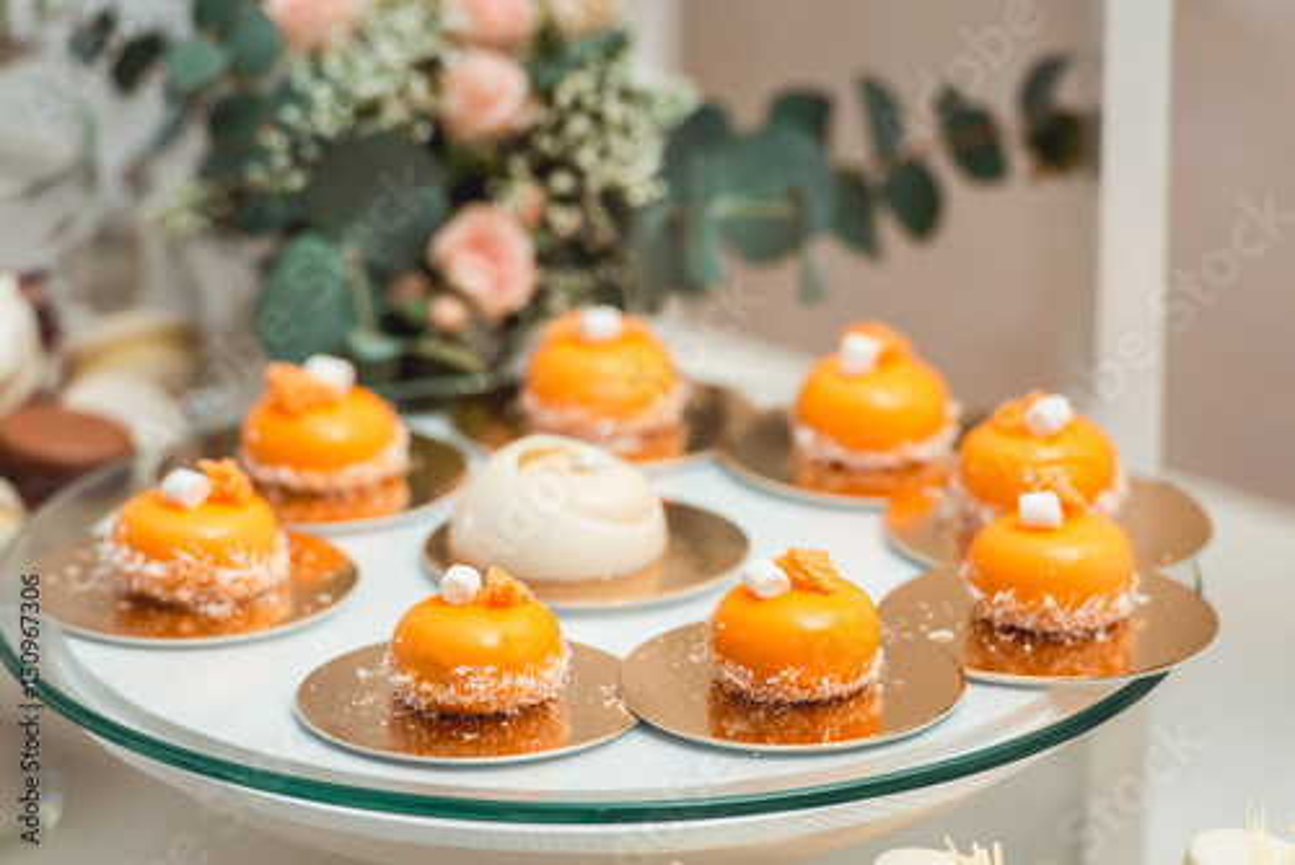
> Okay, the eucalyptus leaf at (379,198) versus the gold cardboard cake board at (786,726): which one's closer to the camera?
the gold cardboard cake board
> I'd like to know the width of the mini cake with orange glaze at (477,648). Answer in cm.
4.5 cm
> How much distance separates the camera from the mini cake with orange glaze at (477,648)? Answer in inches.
26.4 in
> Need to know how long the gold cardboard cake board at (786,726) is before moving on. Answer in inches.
3.3 in
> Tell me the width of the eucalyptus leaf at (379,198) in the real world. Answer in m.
0.050 m
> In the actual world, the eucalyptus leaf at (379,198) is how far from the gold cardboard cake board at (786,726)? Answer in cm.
35.5 cm
